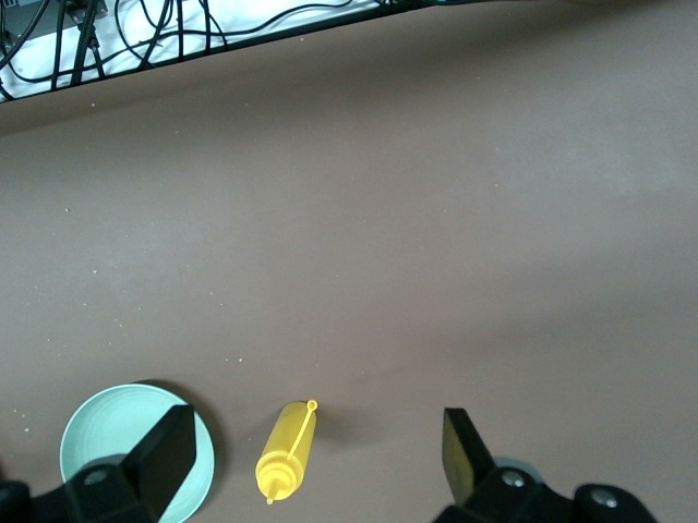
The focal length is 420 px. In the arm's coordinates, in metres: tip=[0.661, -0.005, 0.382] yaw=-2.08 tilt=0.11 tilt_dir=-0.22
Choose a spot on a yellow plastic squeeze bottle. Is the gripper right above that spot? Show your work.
Yellow plastic squeeze bottle: pixel (279, 471)
Spot straight below the gripper: (350, 306)
Gap right in the image ~ -0.065 m
Gap up in the image ~ -0.143 m
Image right, in the arm's axes = (cos(yaw), sin(yaw)) = (cos(-2.08), sin(-2.08)) = (-0.487, -0.873)
Image up, in the arm's axes = (-sin(yaw), cos(yaw)) = (0.873, -0.487)
Move = gap right * image right + gap up * image up = -0.065 * (-0.487, -0.873) + (-0.143) * (0.873, -0.487) = (-0.093, 0.126) m
Goal = tip + move = (0.661, -0.005) + (-0.093, 0.126) = (0.568, 0.121) m
Distance to move = sqrt((-0.093)**2 + 0.126**2) = 0.157 m
Lined up (within 0.02 m)? 0.157 >= 0.02, so no
